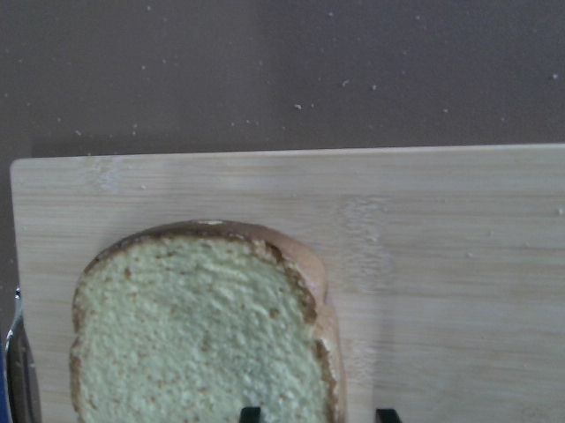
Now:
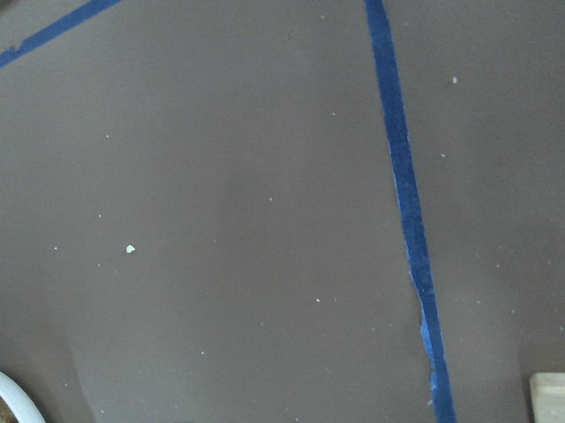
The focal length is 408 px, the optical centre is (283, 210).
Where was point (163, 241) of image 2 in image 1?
out of view
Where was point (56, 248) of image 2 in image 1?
out of view
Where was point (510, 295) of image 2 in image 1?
[28, 89]
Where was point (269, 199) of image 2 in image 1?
out of view
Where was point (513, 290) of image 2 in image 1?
[30, 84]
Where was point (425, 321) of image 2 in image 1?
out of view
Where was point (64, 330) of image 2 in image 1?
out of view
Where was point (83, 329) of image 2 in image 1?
out of view
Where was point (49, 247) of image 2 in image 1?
out of view
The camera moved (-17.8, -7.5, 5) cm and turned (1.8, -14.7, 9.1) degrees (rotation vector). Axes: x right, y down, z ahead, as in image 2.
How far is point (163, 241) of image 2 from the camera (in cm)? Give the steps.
In image 1: out of view, so can't triangulate
Depth by eye ≈ 26.7 cm
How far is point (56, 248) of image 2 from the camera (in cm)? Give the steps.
In image 1: out of view, so can't triangulate
Depth by eye ≈ 31.8 cm
